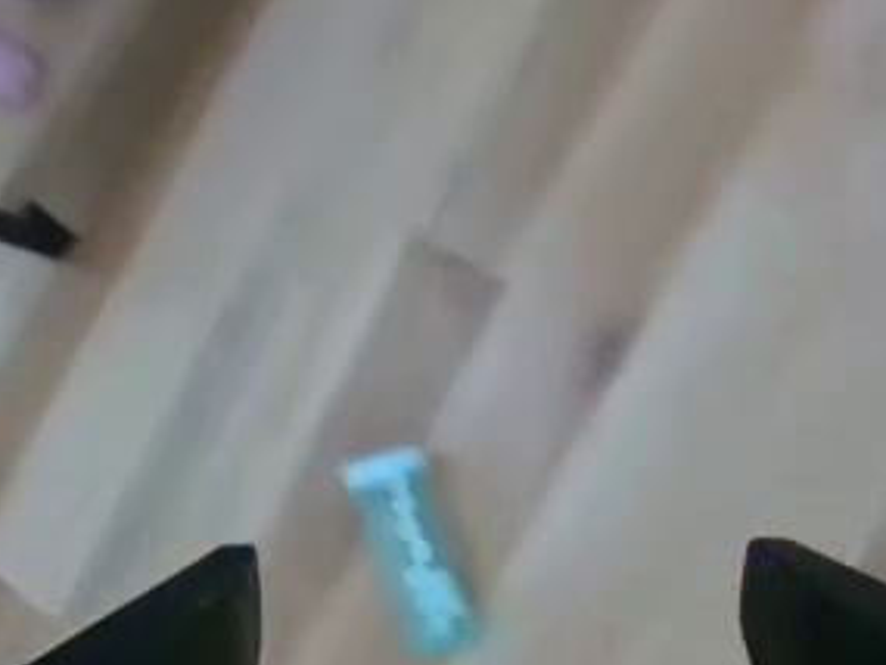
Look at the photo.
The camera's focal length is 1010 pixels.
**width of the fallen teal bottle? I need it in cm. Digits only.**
2.5

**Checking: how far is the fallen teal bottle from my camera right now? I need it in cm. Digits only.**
31.6

